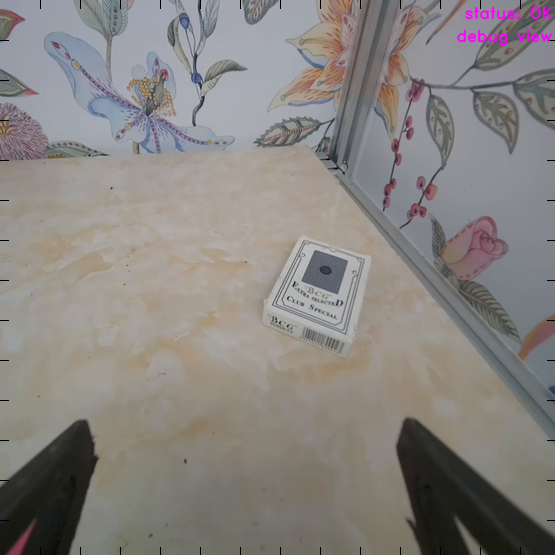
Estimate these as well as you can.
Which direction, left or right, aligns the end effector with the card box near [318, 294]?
From what I can see, right.
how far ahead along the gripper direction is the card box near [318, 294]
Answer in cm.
14.3 cm along the approach axis.
